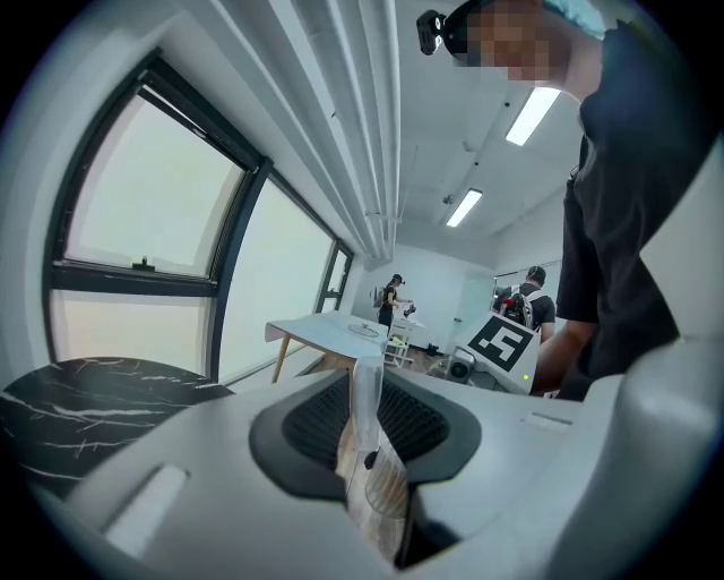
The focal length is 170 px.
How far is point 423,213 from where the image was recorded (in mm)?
3949

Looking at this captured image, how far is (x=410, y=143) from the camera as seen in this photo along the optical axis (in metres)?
2.014

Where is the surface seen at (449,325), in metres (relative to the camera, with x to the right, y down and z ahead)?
(2.240, 1.052, 4.081)

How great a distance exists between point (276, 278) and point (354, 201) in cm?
116.4

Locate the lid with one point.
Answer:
(368, 390)

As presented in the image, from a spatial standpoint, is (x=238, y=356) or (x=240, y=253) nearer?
(x=240, y=253)

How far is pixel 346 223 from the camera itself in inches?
78.15

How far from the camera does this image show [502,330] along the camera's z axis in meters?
0.149

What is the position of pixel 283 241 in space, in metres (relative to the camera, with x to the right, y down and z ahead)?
(-0.738, -0.401, 1.478)

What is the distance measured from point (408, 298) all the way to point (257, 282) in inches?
142.29

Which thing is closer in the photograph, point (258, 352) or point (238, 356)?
point (238, 356)

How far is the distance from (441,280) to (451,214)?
1814 millimetres

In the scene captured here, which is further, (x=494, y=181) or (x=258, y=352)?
(x=494, y=181)

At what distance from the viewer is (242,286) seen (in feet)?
3.729

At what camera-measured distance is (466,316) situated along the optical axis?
3.922 m

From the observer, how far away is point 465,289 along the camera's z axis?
4003 mm

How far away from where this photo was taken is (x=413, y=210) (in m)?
3.954

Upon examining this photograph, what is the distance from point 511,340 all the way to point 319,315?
1.776 metres
